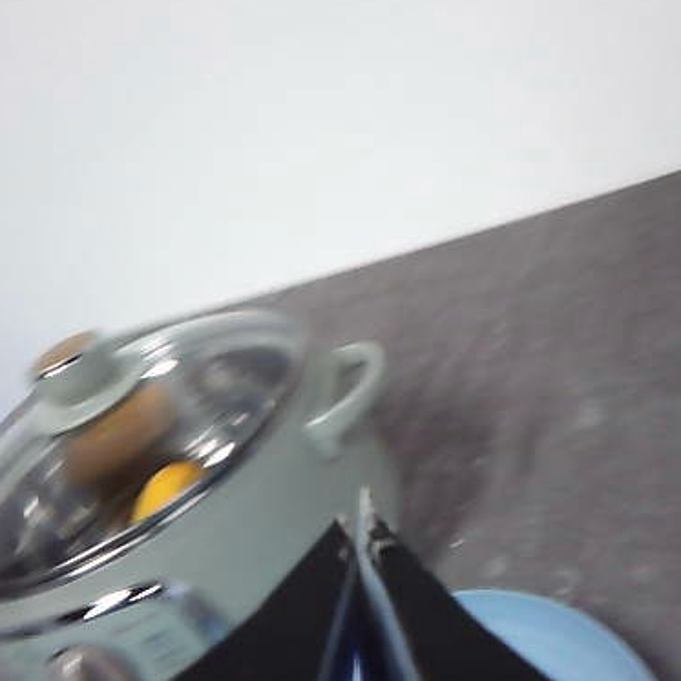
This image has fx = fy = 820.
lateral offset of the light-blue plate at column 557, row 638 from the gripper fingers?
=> 8.9 cm right
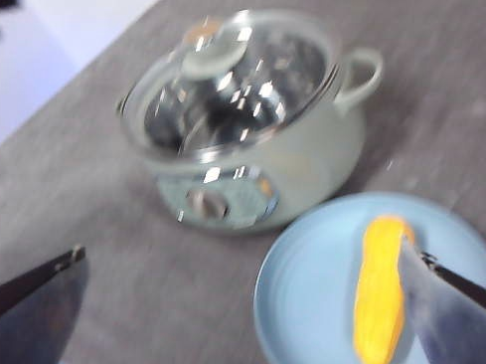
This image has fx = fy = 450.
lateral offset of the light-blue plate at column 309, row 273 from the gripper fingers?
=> 5.9 cm right
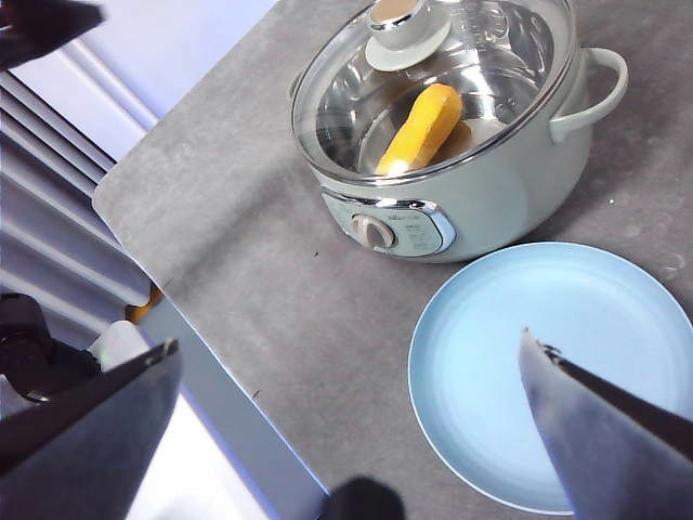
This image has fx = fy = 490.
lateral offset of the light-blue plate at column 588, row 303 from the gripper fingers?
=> 18.1 cm right
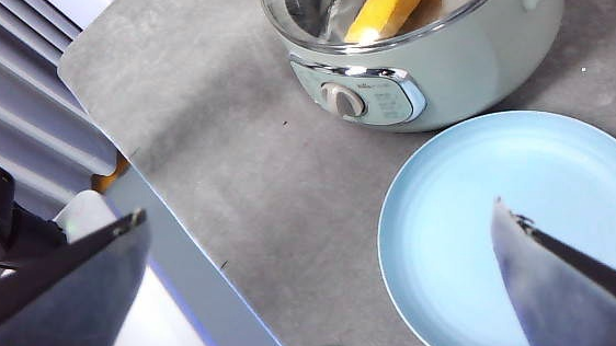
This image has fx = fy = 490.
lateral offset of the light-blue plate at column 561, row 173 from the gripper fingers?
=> 18.0 cm right
